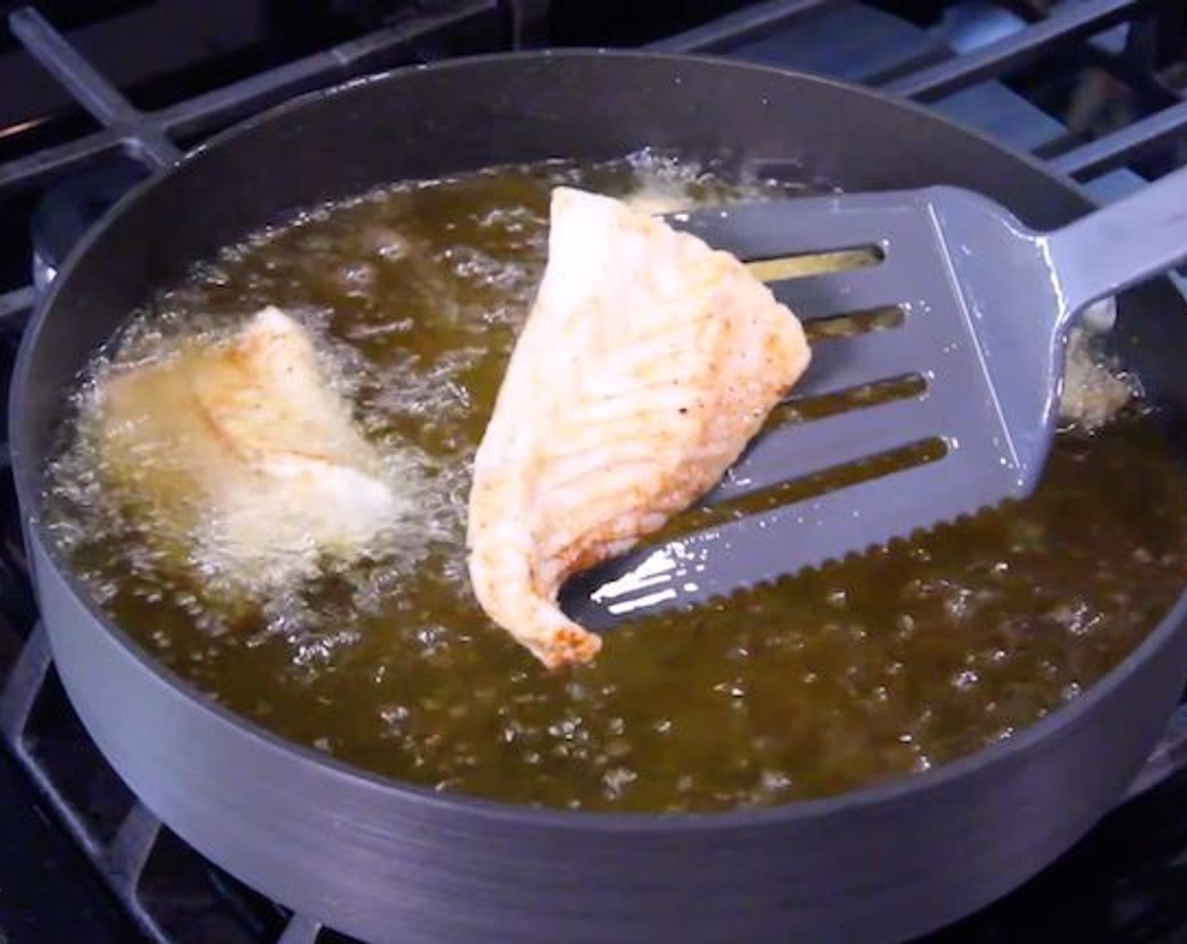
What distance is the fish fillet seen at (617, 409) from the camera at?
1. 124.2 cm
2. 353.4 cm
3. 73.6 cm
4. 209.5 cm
3
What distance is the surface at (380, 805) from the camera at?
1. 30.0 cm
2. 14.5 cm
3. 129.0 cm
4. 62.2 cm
4
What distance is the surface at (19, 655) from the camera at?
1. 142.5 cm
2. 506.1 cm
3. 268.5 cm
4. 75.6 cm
4
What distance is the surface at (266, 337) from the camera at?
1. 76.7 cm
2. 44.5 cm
1
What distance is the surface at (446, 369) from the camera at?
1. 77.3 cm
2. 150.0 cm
1
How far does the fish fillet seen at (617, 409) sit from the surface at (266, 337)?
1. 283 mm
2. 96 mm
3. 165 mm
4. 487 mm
2
